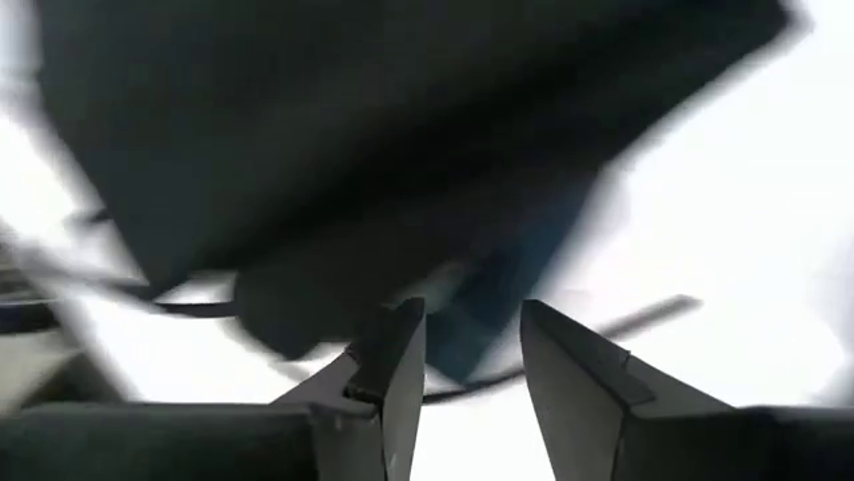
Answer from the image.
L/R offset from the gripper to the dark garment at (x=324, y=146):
left 2.2 inches
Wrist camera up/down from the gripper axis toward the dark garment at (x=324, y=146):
up
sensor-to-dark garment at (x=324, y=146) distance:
7.3 inches
